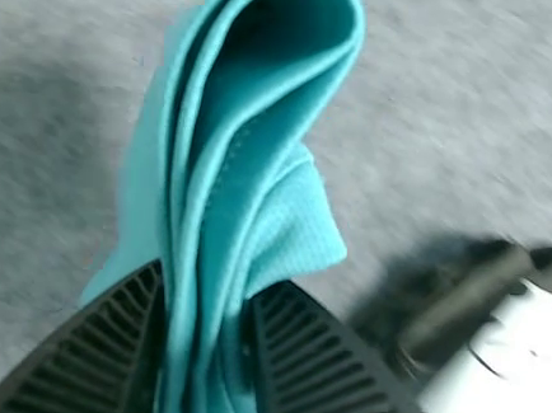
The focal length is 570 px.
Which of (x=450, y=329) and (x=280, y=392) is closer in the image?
(x=280, y=392)

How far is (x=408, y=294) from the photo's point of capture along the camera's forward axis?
311 millimetres

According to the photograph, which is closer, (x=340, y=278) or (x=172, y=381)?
(x=172, y=381)

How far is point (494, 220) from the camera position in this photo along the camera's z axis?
341 millimetres

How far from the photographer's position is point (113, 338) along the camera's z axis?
0.337 ft

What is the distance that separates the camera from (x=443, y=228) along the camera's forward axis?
1.107ft

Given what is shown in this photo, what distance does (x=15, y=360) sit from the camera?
300 millimetres

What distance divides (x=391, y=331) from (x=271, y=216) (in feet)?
0.644

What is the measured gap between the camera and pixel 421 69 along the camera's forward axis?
352 millimetres

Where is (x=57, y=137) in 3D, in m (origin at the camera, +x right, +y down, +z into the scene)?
(-0.123, -0.039, 0.321)

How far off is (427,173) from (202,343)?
0.833ft

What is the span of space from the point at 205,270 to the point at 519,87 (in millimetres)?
305

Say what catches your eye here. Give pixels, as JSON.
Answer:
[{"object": "teal shirt", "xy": [255, 90]}]

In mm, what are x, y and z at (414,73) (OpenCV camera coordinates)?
(86, -83, 351)

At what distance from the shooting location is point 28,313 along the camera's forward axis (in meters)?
0.304

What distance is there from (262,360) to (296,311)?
0.049ft

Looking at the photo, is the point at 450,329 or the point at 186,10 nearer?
the point at 450,329

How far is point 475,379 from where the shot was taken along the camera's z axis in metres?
0.267
